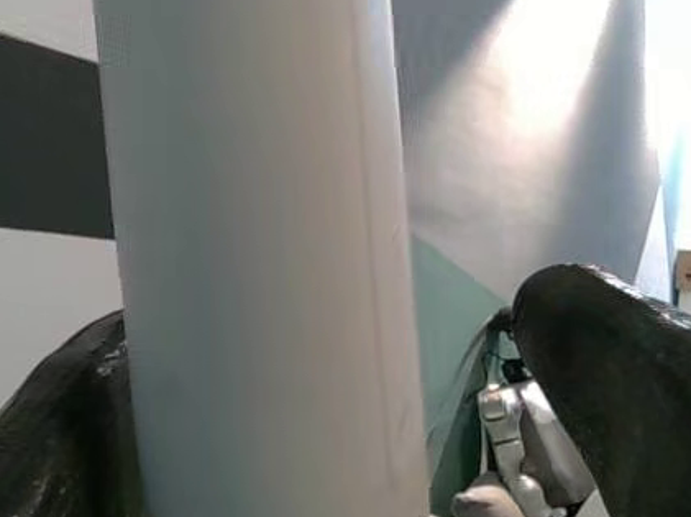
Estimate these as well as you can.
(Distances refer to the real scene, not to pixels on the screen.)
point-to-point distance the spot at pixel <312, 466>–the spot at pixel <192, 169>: 3.2 cm
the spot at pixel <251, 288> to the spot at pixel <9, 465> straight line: 2.8 cm
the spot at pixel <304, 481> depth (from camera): 6.8 cm
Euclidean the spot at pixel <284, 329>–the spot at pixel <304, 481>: 1.6 cm
